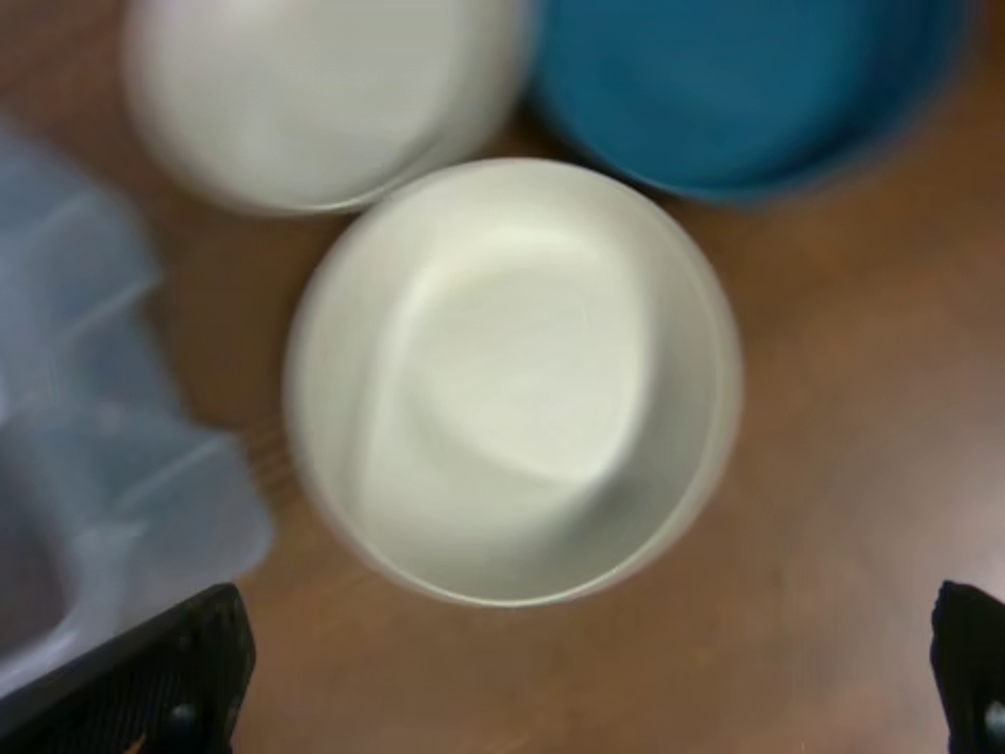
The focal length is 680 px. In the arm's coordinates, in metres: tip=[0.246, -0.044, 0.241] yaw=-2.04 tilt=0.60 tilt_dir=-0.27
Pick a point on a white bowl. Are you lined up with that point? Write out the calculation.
White bowl: pixel (514, 375)
Spot straight below the gripper: (642, 526)
Gap right in the picture ~ -0.068 m
Gap up in the picture ~ 0.076 m
Picture right, in the arm's axes = (cos(yaw), sin(yaw)) = (cos(-2.04), sin(-2.04)) = (-0.452, -0.892)
Picture up, in the arm's axes = (-sin(yaw), cos(yaw)) = (0.892, -0.452)
Move = gap right * picture right + gap up * picture up = -0.068 * (-0.452, -0.892) + 0.076 * (0.892, -0.452) = (0.099, 0.026) m
Goal = tip + move = (0.246, -0.044) + (0.099, 0.026) = (0.345, -0.018) m
Distance to move = sqrt(0.099**2 + 0.026**2) = 0.102 m
Lined up (within 0.02 m)? 0.102 >= 0.02, so no
